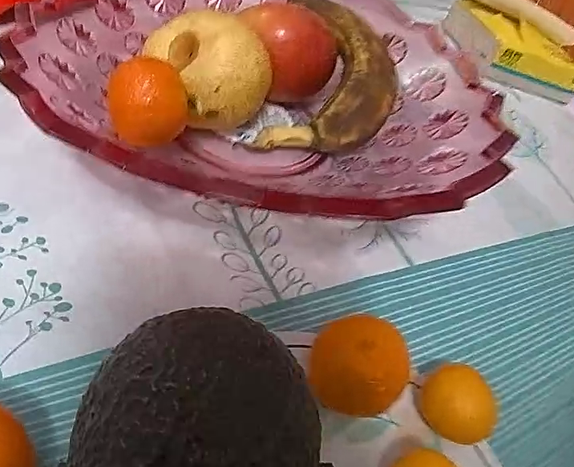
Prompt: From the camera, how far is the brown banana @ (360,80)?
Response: Looks like 0.285 metres.

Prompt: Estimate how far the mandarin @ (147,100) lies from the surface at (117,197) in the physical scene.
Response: It comes to 0.056 metres.

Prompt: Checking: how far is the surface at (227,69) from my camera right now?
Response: Roughly 0.239 metres from the viewpoint.

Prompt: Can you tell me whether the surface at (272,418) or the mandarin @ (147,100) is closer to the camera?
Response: The surface at (272,418) is closer.

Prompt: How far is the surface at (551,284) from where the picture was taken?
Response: Roughly 0.285 metres.

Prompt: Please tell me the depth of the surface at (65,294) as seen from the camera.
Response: Approximately 0.196 metres.

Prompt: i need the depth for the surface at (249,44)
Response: The surface at (249,44) sits about 0.248 metres away.

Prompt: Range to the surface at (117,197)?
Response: Roughly 0.238 metres.

